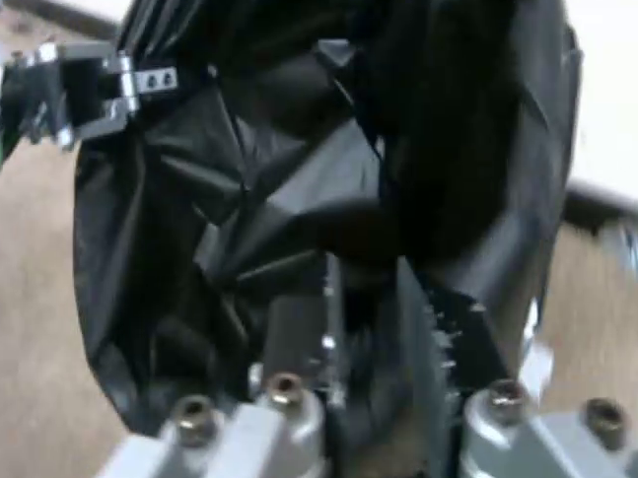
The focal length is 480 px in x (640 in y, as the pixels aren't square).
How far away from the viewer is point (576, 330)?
561 mm

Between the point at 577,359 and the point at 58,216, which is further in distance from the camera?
the point at 58,216

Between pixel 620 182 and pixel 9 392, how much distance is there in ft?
2.808

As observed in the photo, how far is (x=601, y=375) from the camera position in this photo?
526 millimetres

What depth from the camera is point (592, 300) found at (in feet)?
1.885

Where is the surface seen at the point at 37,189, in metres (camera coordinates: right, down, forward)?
(-0.528, -0.069, 0.915)

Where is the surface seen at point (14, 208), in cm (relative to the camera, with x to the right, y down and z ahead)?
(-56.6, -4.2, 90.3)

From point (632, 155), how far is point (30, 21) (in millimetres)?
1367

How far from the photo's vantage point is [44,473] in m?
0.630

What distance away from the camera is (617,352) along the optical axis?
21.08 inches

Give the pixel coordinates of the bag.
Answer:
(413, 104)

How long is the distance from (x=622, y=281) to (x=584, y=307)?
2.22 inches

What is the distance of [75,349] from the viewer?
71.5 centimetres

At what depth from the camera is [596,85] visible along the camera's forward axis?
0.516 metres

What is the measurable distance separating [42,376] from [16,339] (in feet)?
0.286

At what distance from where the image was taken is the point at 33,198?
35.65 inches
